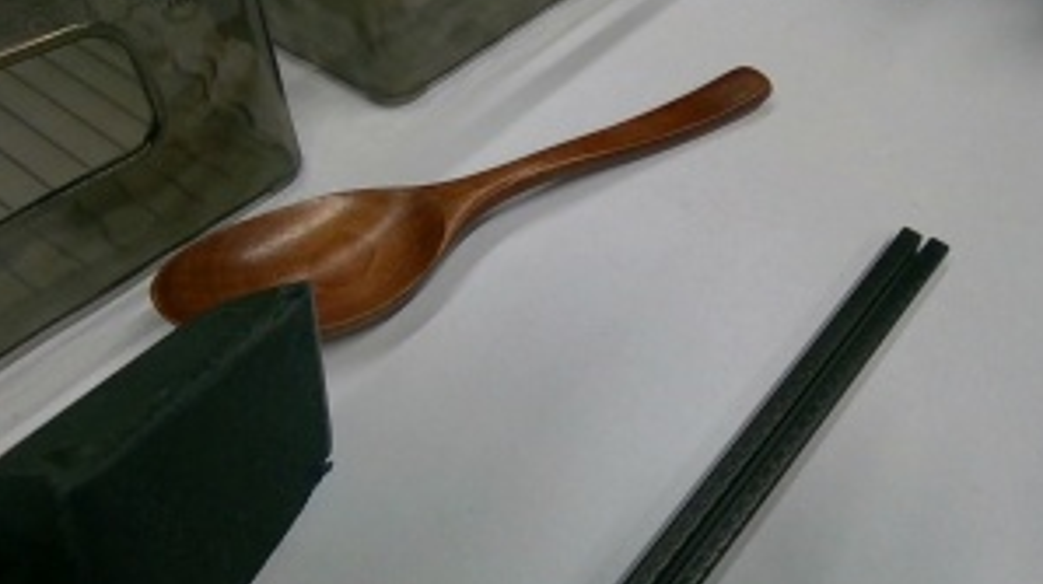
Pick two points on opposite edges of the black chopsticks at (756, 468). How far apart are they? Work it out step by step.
Real span ≈ 1.2 cm
Opposite edges: (730, 447), (776, 484)
Span in pixels = sqrt((776 - 730)^2 + (484 - 447)^2) = 59 px
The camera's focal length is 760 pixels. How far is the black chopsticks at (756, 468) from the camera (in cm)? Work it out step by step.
Distance = focal length * real span / span in pixels = 760 * 1.2 / 59 = 15.5 cm
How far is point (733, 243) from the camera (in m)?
0.21
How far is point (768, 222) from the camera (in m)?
0.22
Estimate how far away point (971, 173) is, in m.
0.24
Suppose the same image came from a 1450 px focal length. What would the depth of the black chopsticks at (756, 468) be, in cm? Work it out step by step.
Distance = focal length * real span / span in pixels = 1450 * 1.2 / 59 = 29.5 cm
